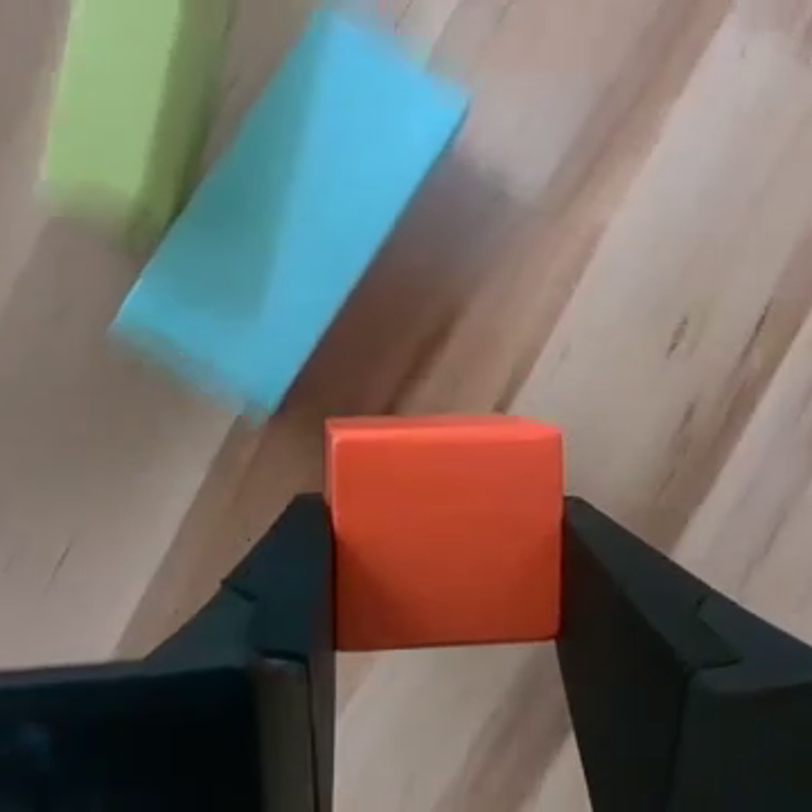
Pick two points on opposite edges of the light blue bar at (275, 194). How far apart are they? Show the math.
Actual span ~ 2.8 cm
Edge pixels: (220, 158), (373, 258)
Span in the image = sqrt((373 - 220)**2 + (258 - 158)**2) = 183 px
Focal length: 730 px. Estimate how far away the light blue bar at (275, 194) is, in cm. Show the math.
Depth = focal length * actual span / span in the image = 730 * 2.8 / 183 = 11.2 cm
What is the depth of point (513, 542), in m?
0.093
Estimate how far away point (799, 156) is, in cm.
14.1
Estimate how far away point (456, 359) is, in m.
0.137
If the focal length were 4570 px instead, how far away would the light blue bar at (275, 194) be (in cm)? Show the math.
Depth = focal length * actual span / span in the image = 4570 * 2.8 / 183 = 69.9 cm
